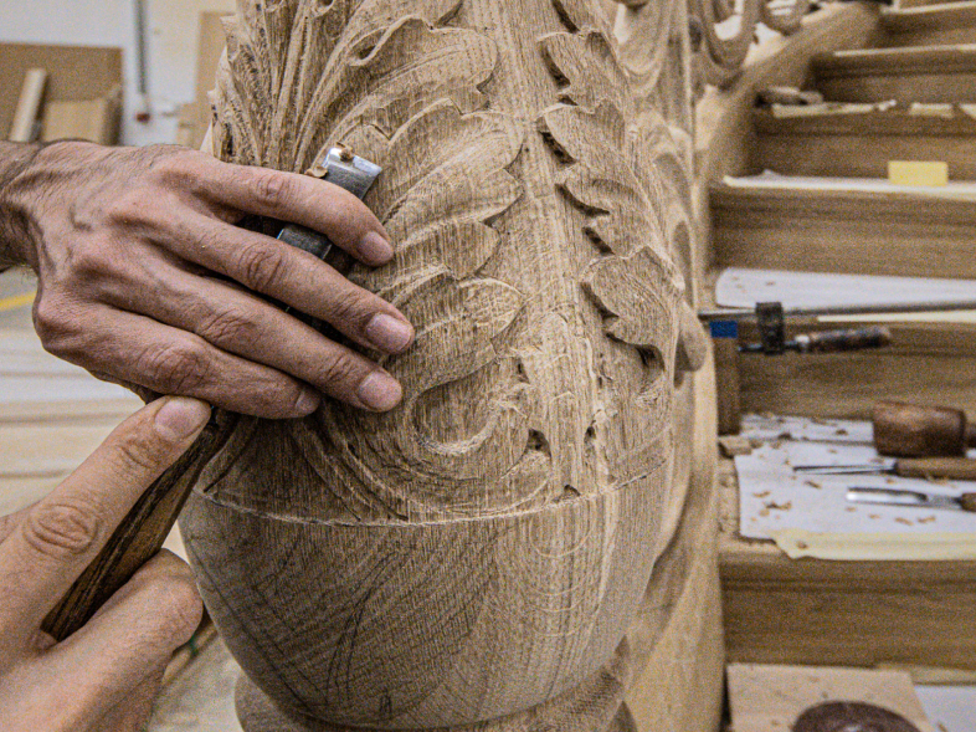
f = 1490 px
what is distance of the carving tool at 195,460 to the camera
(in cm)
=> I'd estimate 67.7 centimeters.
